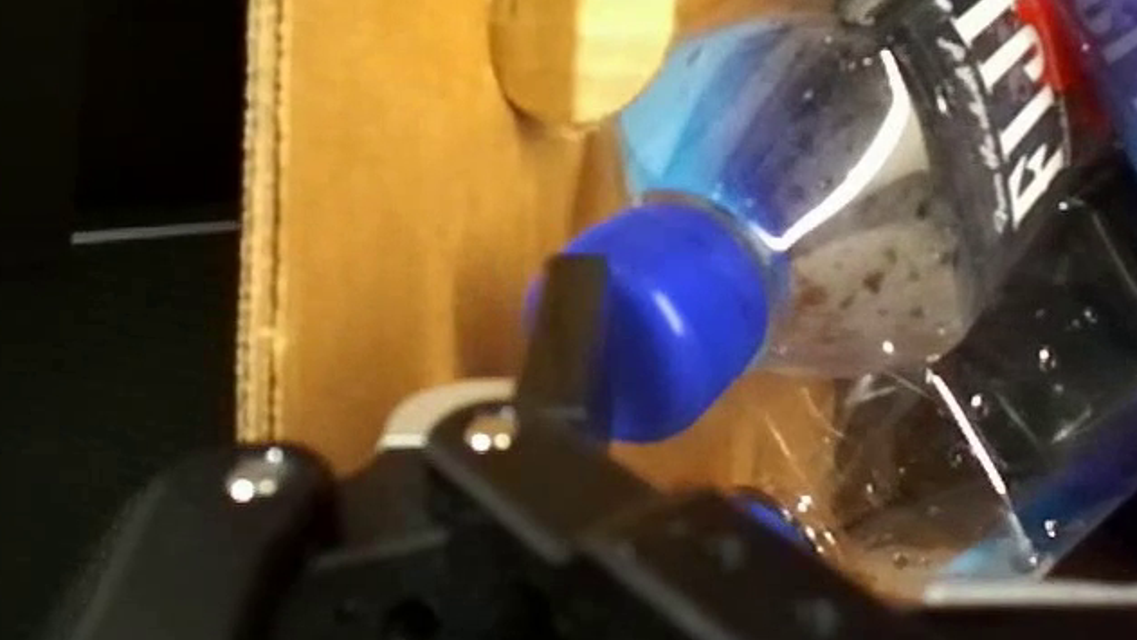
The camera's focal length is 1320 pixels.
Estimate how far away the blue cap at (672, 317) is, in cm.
18.3
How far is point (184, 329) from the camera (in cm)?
177.5
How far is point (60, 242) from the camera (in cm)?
97.0
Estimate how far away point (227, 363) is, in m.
1.74
